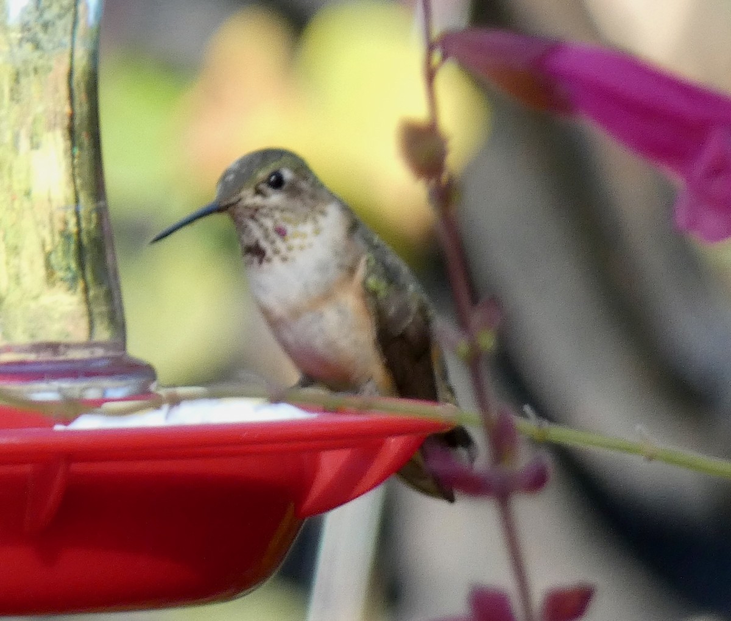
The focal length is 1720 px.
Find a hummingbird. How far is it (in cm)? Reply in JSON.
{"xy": [335, 295], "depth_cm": 31.2}
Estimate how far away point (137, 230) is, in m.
0.35
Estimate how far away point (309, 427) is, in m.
0.21
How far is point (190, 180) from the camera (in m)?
0.35
